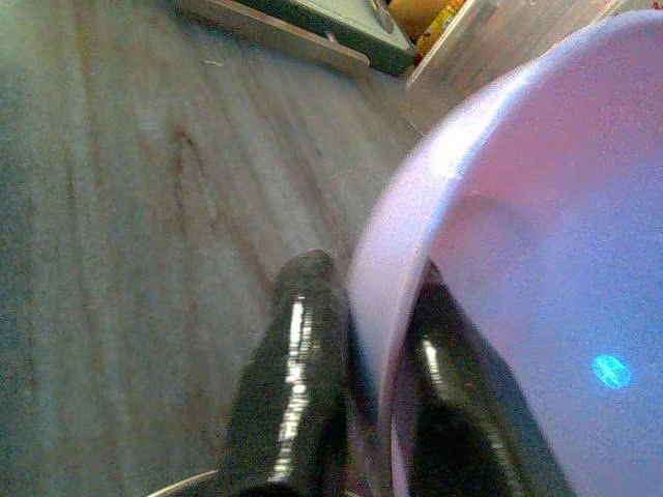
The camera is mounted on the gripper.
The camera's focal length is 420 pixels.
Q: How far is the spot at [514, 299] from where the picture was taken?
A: Around 5.0 inches.
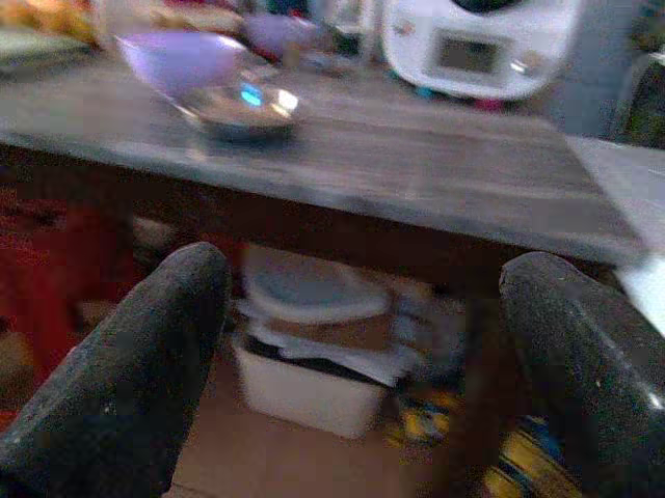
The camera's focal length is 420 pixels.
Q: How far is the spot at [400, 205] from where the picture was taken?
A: Around 14.3 inches.
